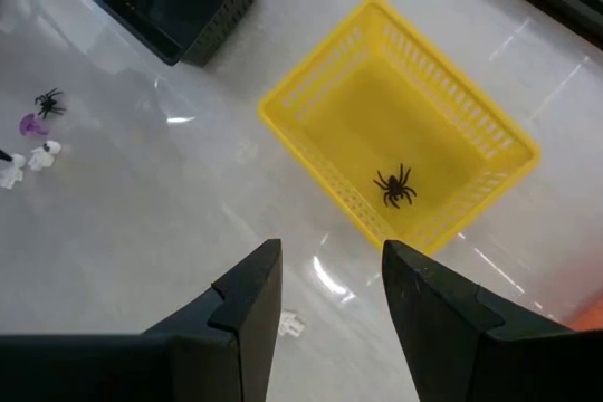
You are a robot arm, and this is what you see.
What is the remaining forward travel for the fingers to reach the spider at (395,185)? 17.4 cm
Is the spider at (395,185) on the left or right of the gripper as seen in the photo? right
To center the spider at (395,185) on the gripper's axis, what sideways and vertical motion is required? 5.7 cm to the right, 3.4 cm down
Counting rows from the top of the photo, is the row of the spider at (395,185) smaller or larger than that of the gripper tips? smaller
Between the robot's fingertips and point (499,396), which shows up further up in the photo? the robot's fingertips
